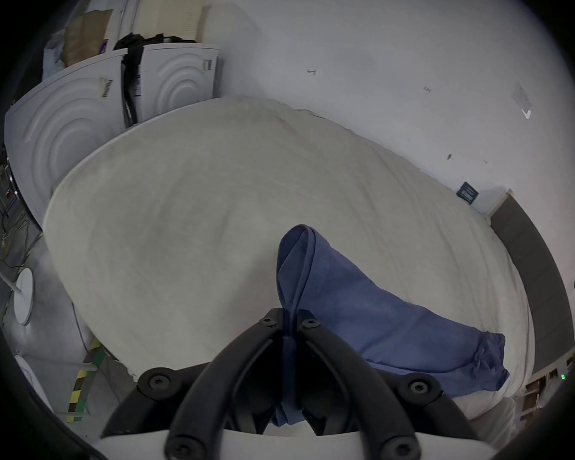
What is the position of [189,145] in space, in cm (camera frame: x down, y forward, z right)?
(-21.3, 38.6, -25.0)

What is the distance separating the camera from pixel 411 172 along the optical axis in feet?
2.33

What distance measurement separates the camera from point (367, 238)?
312 mm

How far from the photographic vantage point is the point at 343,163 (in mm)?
491

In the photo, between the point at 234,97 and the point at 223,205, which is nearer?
the point at 223,205

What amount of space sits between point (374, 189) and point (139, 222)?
20.84 inches

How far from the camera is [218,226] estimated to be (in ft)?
0.86

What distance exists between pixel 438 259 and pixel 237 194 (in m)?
0.48

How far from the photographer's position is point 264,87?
0.93 meters

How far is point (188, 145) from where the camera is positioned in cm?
38.7

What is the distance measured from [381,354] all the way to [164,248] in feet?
1.01

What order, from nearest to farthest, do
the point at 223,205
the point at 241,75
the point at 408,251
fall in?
the point at 223,205
the point at 408,251
the point at 241,75

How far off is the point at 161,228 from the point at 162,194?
0.08 metres

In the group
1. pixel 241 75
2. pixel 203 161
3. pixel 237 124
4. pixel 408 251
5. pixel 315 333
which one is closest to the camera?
pixel 315 333

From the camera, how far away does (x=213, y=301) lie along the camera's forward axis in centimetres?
19.3

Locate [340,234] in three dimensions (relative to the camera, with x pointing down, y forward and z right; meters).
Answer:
(0.008, 0.304, 0.092)

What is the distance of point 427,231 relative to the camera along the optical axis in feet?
1.29

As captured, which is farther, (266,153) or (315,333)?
(266,153)

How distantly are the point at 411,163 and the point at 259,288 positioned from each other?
1.08m

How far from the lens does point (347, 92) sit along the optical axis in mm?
801

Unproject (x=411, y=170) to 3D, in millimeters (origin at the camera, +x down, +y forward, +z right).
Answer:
(-293, 723, 606)

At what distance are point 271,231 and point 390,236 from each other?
9.59 inches

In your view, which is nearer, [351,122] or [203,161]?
[203,161]
